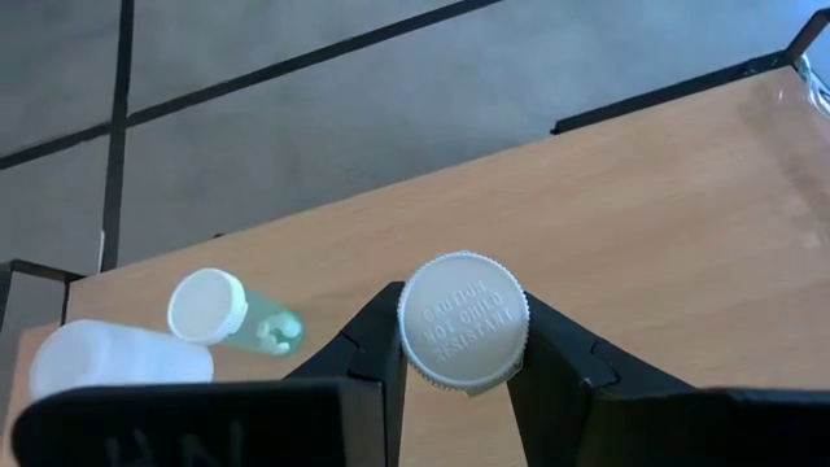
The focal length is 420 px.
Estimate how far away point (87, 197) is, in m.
1.60
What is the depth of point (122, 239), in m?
1.49
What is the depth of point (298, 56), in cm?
171.9
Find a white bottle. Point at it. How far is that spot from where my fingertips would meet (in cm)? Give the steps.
Where the fingertips would meet: pixel (457, 311), depth ~ 11.0 cm
White bottle: pixel (463, 322), depth ~ 8.4 cm
Forward = object depth - fingertip depth = 8.4 - 11.0 = -2.6 cm
Right of the fingertips ~ -0.1 cm
Down from the fingertips ~ -0.2 cm
Distance = sqrt(forward**2 + right**2 + down**2) = sqrt((-2.6)**2 + (-0.1)**2 + (-0.2)**2) = 2.6 cm
